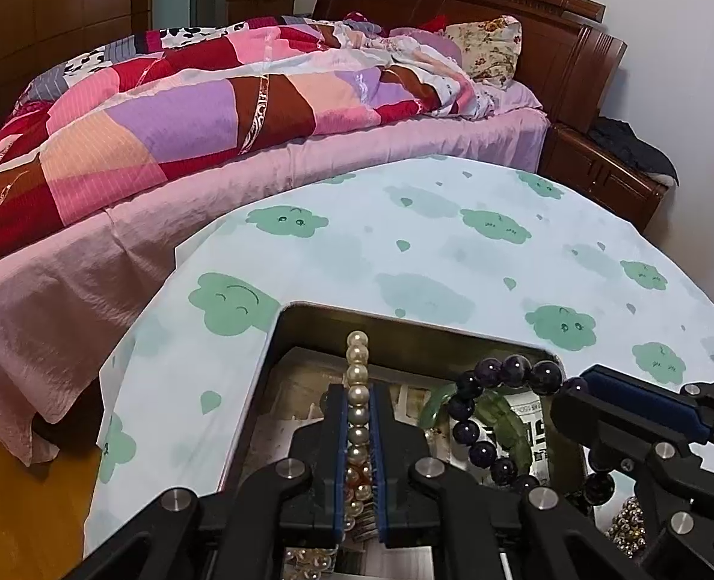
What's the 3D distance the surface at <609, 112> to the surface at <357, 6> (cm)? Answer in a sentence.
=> The distance of the surface at <609, 112> from the surface at <357, 6> is about 163.3 cm.
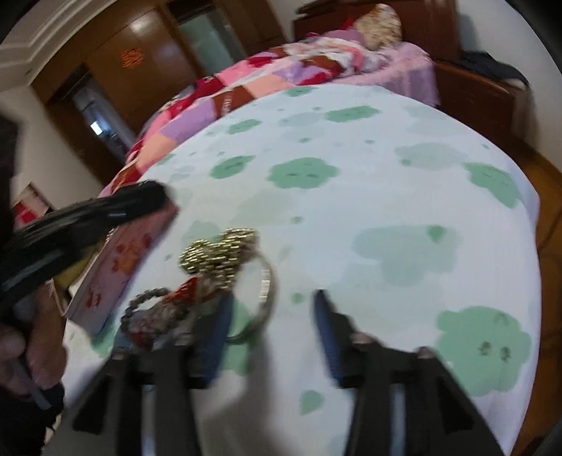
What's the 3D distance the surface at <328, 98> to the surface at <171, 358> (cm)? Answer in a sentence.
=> The distance of the surface at <328, 98> from the surface at <171, 358> is about 36.2 cm.
